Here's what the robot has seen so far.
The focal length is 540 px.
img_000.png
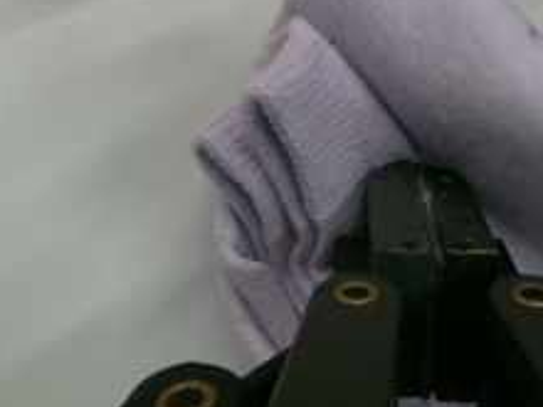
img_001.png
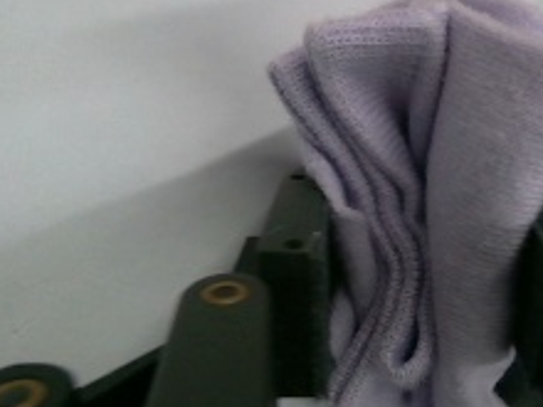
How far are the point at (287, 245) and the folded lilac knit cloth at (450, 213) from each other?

roughly 0.026 meters

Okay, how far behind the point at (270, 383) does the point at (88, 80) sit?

roughly 0.038 meters

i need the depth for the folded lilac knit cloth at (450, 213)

roughly 0.080 meters

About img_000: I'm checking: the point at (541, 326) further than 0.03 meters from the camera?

yes

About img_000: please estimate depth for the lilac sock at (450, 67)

roughly 0.082 meters

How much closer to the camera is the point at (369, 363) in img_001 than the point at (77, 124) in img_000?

0.032 meters

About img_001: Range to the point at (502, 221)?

roughly 0.075 meters

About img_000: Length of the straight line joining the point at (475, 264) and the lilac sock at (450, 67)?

roughly 0.032 meters

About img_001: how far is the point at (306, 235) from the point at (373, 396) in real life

roughly 0.037 meters

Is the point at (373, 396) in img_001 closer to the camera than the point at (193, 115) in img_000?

yes

